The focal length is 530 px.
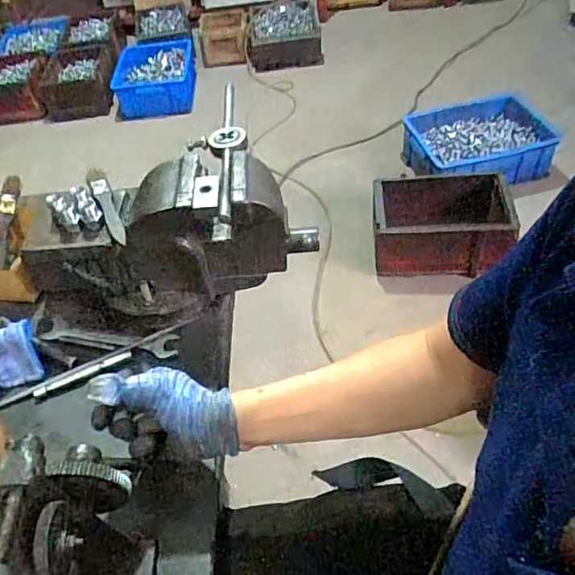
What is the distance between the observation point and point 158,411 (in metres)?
0.45

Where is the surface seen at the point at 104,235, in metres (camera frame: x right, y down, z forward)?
(-0.203, -0.058, 0.591)

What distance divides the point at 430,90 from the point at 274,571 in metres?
2.41

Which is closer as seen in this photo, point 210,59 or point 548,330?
point 548,330

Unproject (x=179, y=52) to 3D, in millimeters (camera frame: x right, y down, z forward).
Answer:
(-501, -1085, 2464)

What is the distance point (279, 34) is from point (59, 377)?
2440 millimetres

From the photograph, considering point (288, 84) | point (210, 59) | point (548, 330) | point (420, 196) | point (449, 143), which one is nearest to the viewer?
point (548, 330)

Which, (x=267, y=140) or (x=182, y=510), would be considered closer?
(x=182, y=510)

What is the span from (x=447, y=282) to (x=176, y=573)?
3.906 ft

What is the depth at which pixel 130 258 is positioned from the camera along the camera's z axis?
1.979 ft

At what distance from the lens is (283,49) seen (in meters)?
2.61

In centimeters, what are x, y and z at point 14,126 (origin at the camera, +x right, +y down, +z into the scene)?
(-121.0, -71.1, 235.9)

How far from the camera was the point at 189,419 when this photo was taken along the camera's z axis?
0.44 meters

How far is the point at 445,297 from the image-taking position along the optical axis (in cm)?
145.0

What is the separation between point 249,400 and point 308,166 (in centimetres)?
154.7

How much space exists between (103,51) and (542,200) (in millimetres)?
2124

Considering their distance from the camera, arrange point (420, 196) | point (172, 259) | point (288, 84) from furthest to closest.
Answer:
point (288, 84) > point (420, 196) > point (172, 259)

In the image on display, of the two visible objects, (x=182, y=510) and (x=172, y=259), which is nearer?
(x=182, y=510)

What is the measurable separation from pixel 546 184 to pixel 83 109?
1.95 meters

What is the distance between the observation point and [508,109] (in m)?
1.87

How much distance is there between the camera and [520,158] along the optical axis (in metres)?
1.66

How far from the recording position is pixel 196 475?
499mm

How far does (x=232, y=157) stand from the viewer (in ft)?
2.00
